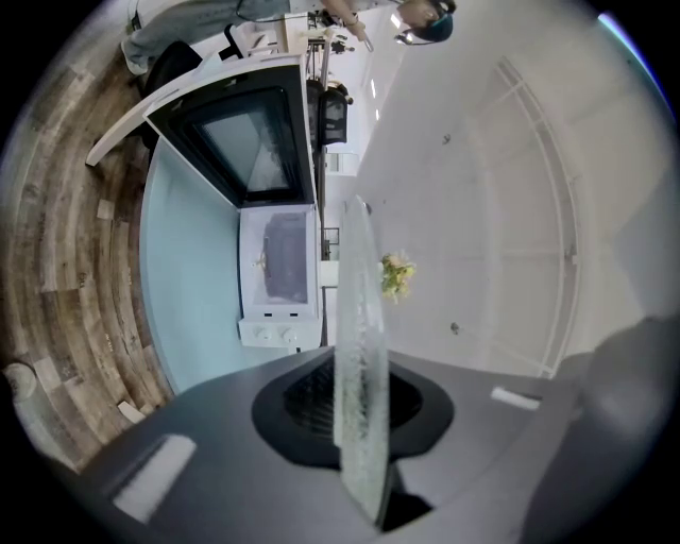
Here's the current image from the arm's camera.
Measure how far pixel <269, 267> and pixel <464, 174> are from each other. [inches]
Somewhere around 133.4 inches.

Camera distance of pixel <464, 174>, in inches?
It's roughly 85.8 inches from the lens.

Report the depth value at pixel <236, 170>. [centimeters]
It's 26.5 centimeters away.

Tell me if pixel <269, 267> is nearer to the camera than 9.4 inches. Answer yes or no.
No.

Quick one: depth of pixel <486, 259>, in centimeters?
About 202.8 centimeters from the camera.

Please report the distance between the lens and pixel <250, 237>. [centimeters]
Around 42.5 centimeters.

